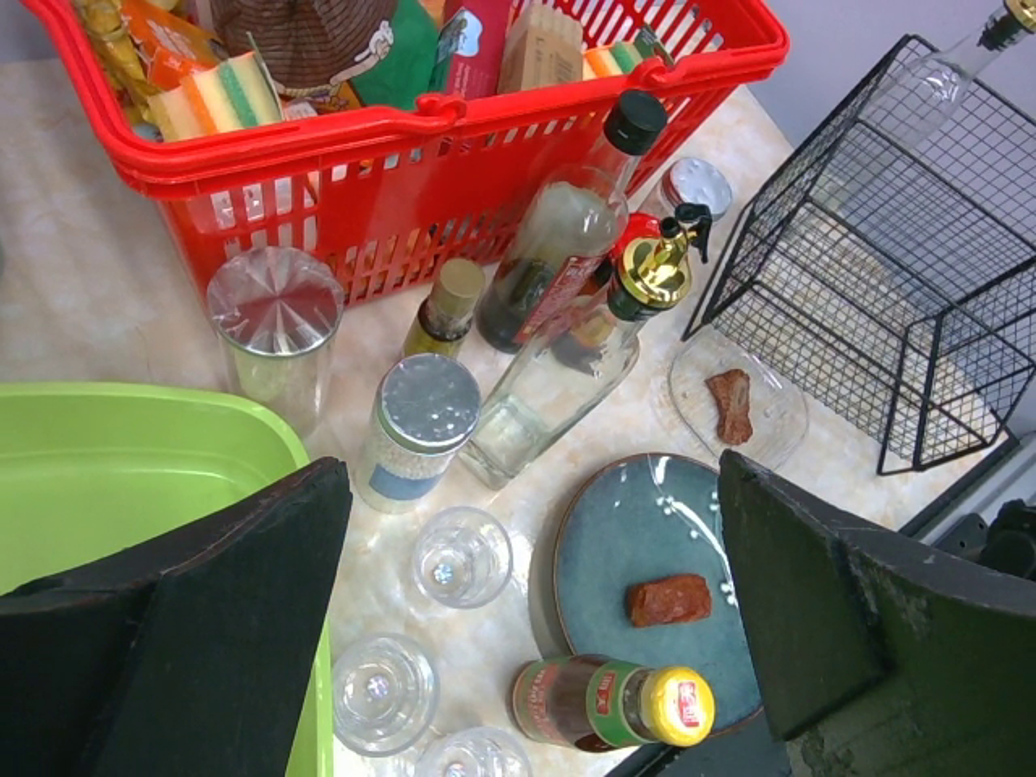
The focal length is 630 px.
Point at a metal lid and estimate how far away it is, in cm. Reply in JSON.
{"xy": [429, 397], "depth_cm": 34.7}
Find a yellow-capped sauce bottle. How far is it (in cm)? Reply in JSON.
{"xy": [585, 703], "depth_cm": 33.5}
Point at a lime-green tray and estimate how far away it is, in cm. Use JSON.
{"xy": [91, 452], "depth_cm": 39.8}
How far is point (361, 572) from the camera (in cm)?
44.0
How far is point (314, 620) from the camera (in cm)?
12.7
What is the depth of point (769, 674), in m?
0.115
